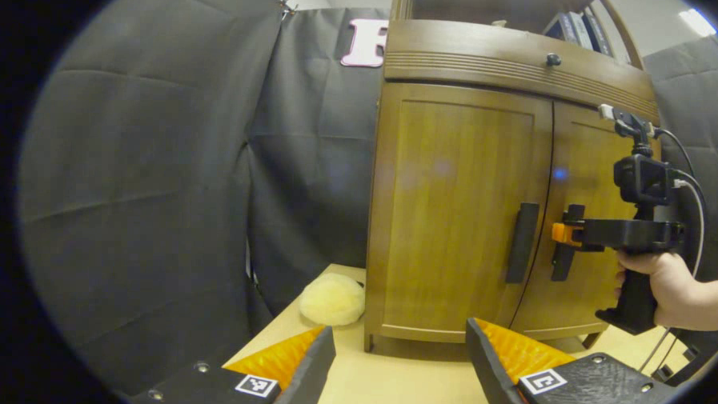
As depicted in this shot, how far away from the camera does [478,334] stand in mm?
102

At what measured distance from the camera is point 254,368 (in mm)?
81

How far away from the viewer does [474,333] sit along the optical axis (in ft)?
0.352

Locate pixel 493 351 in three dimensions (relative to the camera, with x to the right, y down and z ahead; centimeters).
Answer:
(5.7, 7.7, 8.4)

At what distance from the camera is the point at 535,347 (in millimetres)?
77

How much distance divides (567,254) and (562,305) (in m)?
0.110

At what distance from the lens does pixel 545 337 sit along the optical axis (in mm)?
254

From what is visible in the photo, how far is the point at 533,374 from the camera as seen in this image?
57 millimetres

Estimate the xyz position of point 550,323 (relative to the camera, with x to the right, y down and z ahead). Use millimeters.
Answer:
(273, 209, 258)

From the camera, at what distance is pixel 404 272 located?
0.301 meters

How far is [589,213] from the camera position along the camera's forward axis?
22.6 centimetres
